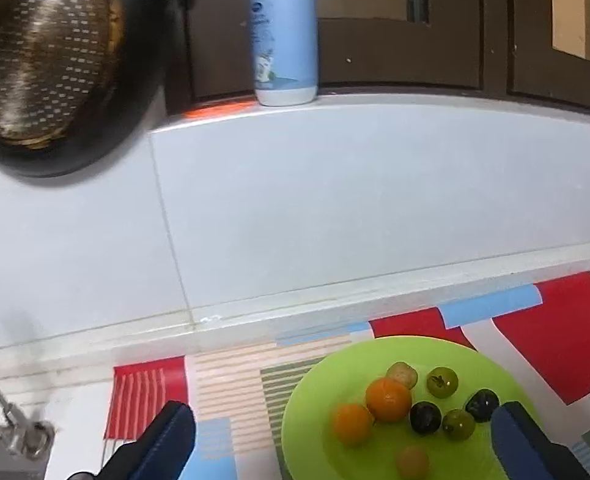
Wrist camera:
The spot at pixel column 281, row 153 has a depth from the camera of 333 millimeters.
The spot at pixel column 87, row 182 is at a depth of 308 millimeters.
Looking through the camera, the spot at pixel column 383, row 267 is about 401 millimeters away.
